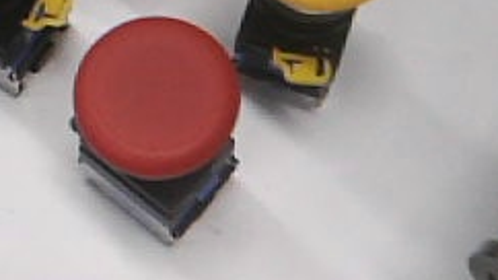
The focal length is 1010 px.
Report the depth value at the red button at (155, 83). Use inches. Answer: 9.1 in
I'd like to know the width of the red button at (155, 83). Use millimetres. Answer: 38 mm
